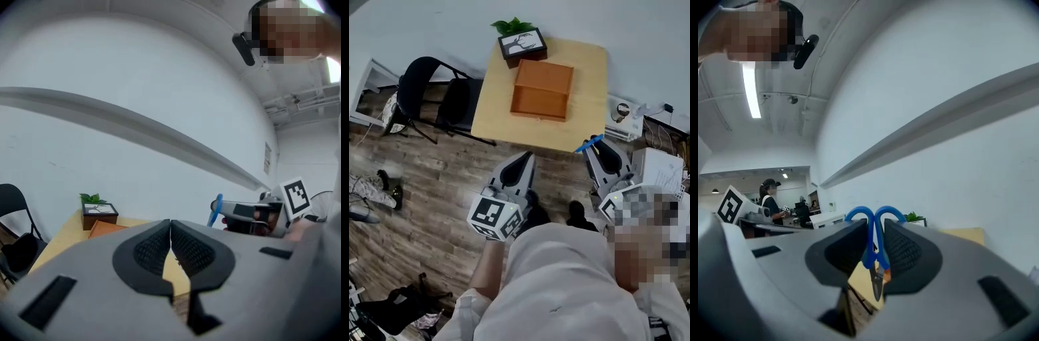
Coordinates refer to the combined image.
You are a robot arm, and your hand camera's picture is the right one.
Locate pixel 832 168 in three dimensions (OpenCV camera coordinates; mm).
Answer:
(-661, -30, 1786)

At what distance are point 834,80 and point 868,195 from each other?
7.185 ft

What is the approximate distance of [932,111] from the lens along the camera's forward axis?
0.472 meters

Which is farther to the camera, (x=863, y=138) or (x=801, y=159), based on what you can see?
(x=801, y=159)

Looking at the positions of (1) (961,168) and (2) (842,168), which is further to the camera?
(2) (842,168)

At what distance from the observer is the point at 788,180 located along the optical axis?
4.495m

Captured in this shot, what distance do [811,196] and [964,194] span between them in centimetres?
569.7

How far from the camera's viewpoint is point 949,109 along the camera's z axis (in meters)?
0.445

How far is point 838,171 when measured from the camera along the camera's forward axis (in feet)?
5.254

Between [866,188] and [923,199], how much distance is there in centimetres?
71.7

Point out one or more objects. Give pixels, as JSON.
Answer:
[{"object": "scissors", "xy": [875, 233]}]

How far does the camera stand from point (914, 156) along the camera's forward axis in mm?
727

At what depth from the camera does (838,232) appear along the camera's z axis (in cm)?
7.2

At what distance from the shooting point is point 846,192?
1.757 m

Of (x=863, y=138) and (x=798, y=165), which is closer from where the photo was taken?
(x=863, y=138)

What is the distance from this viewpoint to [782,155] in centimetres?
271.0

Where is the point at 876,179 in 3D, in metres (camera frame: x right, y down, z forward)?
(0.084, 0.100, 1.102)

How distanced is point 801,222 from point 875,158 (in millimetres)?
3332
